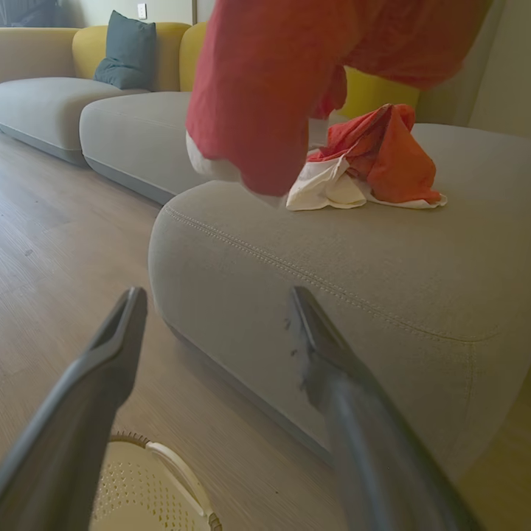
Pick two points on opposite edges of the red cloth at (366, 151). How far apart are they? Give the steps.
True size ≈ 12.5 cm
Opposite edges: (354, 118), (385, 200)
Size in the image = √((385 − 354)² + (200 − 118)²) = 88 px
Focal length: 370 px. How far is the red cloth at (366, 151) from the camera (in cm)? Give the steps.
Depth = focal length × true size ÷ size in the image = 370 × 12.5 ÷ 88 = 52.6 cm
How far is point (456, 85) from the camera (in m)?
1.249
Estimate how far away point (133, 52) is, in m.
1.855
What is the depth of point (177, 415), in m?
0.661
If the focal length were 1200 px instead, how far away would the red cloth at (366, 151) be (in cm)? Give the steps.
Depth = focal length × true size ÷ size in the image = 1200 × 12.5 ÷ 88 = 170.5 cm
